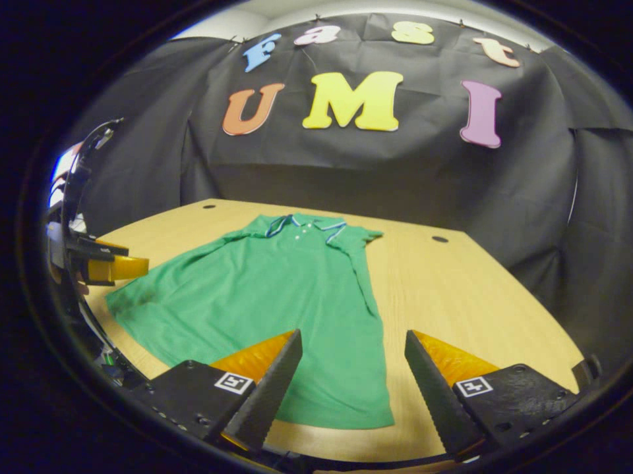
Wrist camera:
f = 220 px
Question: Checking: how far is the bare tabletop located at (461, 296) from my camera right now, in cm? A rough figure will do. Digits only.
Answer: 28

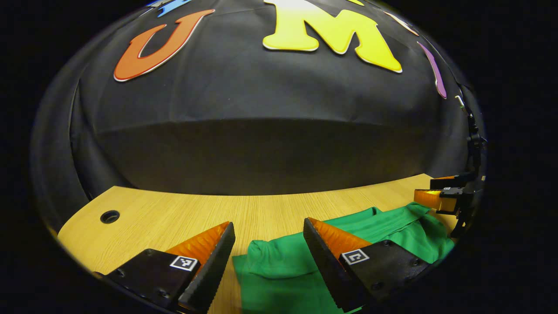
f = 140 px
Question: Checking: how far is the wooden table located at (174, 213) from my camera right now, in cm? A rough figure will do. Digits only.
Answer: 18

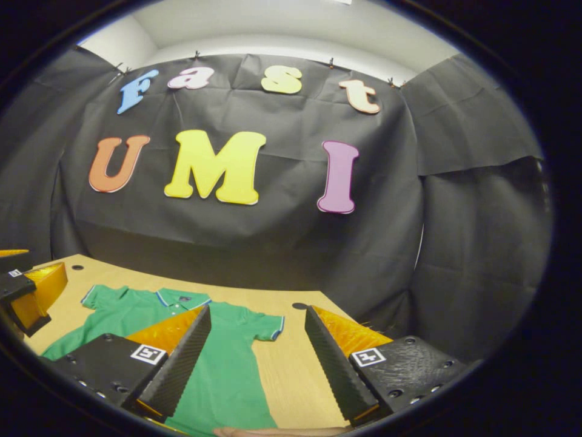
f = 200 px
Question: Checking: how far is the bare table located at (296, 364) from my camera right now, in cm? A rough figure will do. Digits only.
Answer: 29

